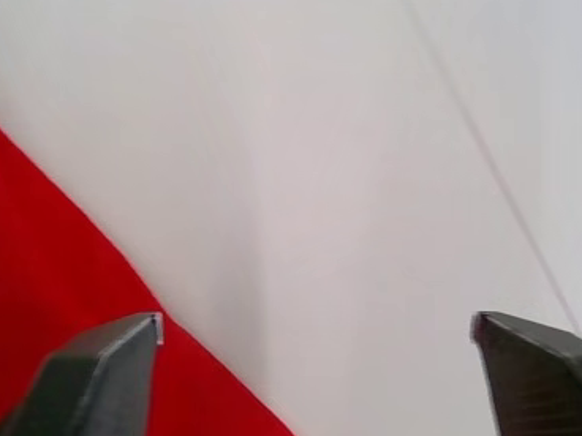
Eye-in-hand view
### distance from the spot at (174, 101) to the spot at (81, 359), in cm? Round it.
~9 centimeters

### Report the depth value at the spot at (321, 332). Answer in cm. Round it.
~16 centimeters

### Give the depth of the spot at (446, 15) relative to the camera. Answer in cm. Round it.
~20 centimeters

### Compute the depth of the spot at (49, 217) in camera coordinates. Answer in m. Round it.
~0.13 meters

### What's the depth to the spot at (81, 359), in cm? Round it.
~7 centimeters

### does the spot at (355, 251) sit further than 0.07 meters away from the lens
yes

